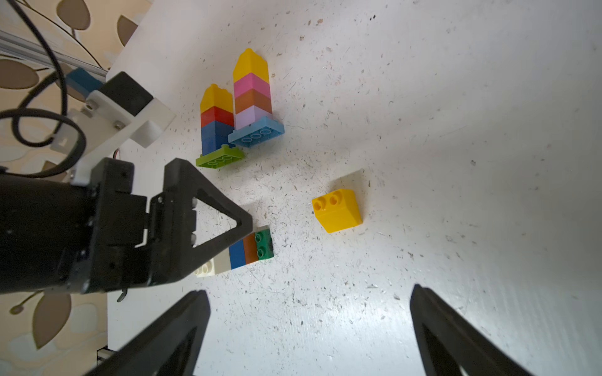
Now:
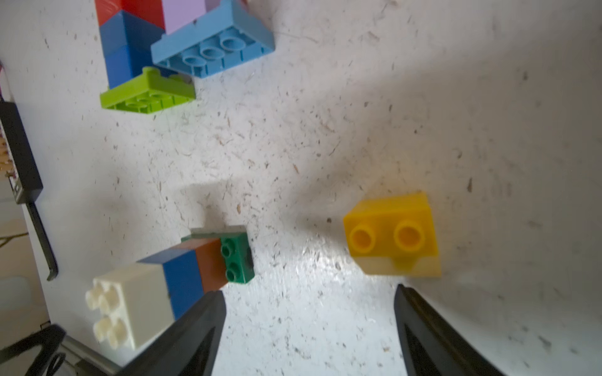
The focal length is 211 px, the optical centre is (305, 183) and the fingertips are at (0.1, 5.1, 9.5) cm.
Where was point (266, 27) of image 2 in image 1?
[280, 123]
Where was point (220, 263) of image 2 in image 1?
[255, 247]
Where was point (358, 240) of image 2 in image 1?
[315, 207]
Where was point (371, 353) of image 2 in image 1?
[339, 288]
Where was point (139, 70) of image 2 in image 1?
[219, 146]
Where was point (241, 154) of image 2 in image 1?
[267, 184]
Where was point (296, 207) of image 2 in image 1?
[296, 208]
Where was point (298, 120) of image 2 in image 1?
[296, 163]
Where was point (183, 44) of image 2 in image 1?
[244, 134]
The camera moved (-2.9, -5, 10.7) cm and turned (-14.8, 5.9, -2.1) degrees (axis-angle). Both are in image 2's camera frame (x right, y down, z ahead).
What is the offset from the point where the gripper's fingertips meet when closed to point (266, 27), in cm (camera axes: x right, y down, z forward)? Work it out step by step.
In image 1: (280, 123)
Lens distortion: small
Corrected for the turn = (280, 123) rotated by (14.8, -5.9, 2.1) degrees = (257, 54)
Disparity in y = 54 - 27 = 27 px
Pixels from centre = 54 - 183 = -129 px
Depth = (focal length * move down - pixels from centre * move ahead) / disparity = (211 * (-5) - (-129) * 10.7) / 27 = (-1055 - (-1380.3)) / 27 = 325.3 / 27 = 12.0 cm
Right of the camera: about -2.2 cm
Down from the camera: about -8.3 cm
From the fingertips = (right, down, depth) - fingertips = (-2.2, -8.3, 12.0) - (0.1, 5.1, 9.5) = (-2.3, -13.4, 2.5) cm
Would closing now pinch that exact spot? no
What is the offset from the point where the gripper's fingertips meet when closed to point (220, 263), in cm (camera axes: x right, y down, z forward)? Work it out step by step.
In image 1: (255, 247)
Lens distortion: small
Corrected for the turn = (255, 247) rotated by (14.8, -5.9, 2.1) degrees = (233, 189)
Disparity in y = 189 - 263 = -74 px
Pixels from centre = 189 - 183 = 6 px
Depth = (focal length * move down - pixels from centre * move ahead) / disparity = (211 * (-5) - 6 * 10.7) / (-74) = (-1055 - 64.2) / (-74) = -1119.2 / (-74) = 15.1 cm
Right of the camera: about -6.1 cm
Down from the camera: about 5.4 cm
From the fingertips = (right, down, depth) - fingertips = (-6.1, 5.4, 15.1) - (0.1, 5.1, 9.5) = (-6.2, 0.3, 5.6) cm
Would closing now pinch that exact spot? no
